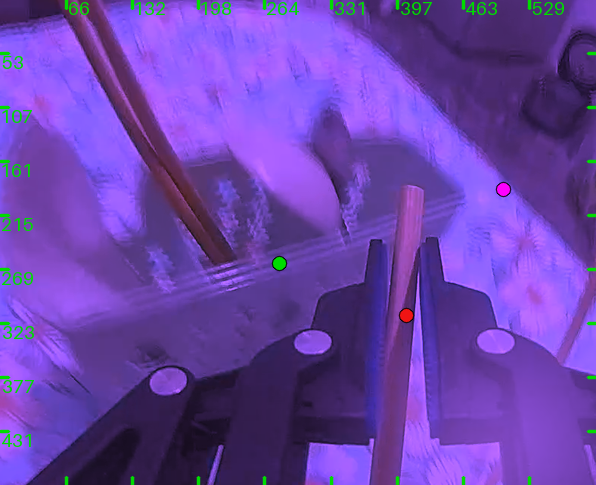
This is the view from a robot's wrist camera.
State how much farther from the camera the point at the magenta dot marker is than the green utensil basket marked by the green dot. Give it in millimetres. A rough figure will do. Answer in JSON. {"result_mm": 279}
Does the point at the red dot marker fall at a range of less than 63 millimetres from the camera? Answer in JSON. {"result": false}
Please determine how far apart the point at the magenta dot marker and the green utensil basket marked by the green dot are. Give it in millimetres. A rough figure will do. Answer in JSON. {"result_mm": 353}
